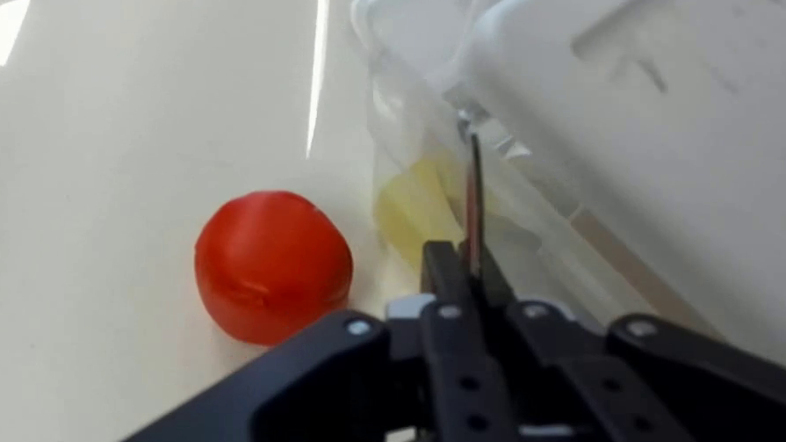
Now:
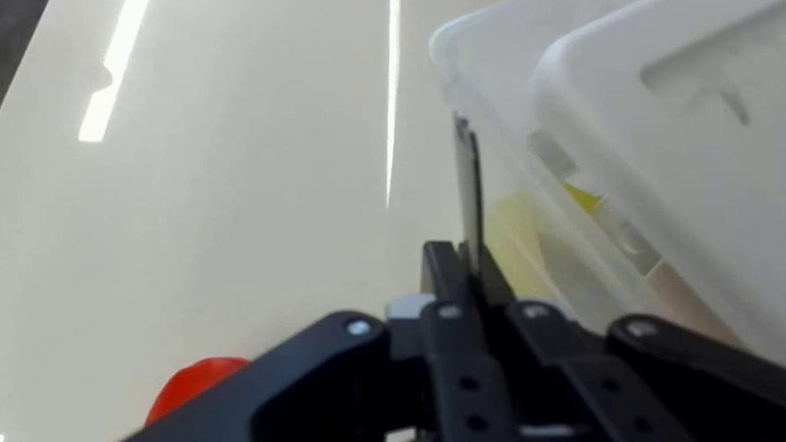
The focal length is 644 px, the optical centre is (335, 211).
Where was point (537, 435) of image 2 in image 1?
on the gripper
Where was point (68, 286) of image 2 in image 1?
[90, 136]
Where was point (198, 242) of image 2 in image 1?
[218, 105]
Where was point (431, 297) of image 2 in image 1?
on the gripper
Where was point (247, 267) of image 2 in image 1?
[267, 132]
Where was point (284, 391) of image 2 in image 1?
on the gripper
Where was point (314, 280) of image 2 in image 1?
[332, 148]
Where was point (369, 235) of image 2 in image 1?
[380, 112]
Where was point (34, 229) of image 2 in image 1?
[50, 80]
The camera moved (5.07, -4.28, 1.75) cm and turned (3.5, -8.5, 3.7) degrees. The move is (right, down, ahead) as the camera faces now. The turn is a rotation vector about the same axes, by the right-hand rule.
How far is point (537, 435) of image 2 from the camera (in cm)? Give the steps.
In image 1: it moves with the camera, so can't triangulate
Estimated depth ≈ 9.7 cm
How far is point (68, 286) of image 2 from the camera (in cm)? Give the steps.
In image 1: (90, 136)
Lens distortion: small
With the camera's turn undone = (90, 136) rotated by (-3.5, 8.5, -3.7) degrees = (192, 190)
Disparity in x = 192 − 68 = 124 px
Pixels from centre = 192 − 335 = -143 px
Depth = (focal length × move right − pixels from centre × move ahead) / disparity = (644 × 5.07 − (-143) × 1.75) / 124 = (3265.08 − (-250.25)) / 124 = 3515.33 / 124 = 28.3 cm
